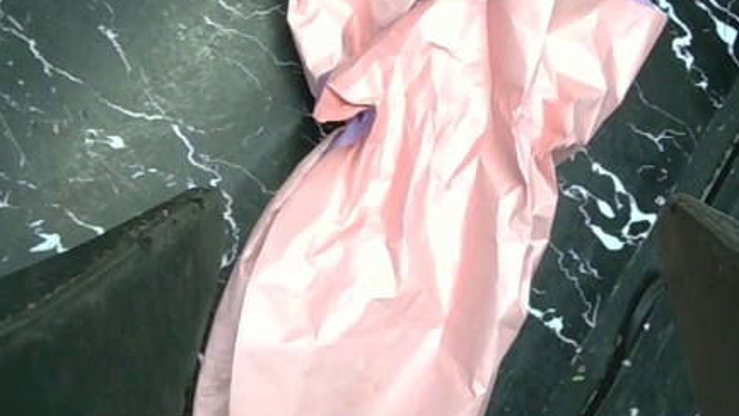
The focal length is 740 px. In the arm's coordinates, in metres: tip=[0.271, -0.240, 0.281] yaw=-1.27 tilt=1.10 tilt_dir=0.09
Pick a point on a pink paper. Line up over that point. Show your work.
Pink paper: pixel (490, 60)
Where the gripper would land: (273, 232)
Gap right in the picture ~ 0.101 m
Gap up in the picture ~ 0.087 m
Picture right, in the arm's axes = (cos(yaw), sin(yaw)) = (cos(-1.27), sin(-1.27)) = (0.296, -0.955)
Picture up, in the arm's axes = (-sin(yaw), cos(yaw)) = (0.955, 0.296)
Move = gap right * picture right + gap up * picture up = 0.101 * (0.296, -0.955) + 0.087 * (0.955, 0.296) = (0.113, -0.071) m
Goal = tip + move = (0.271, -0.240) + (0.113, -0.071) = (0.384, -0.311) m
Length of the move = sqrt(0.113**2 + (-0.071)**2) = 0.133 m
Lined up already (within 0.02 m)? 0.133 >= 0.02, so no
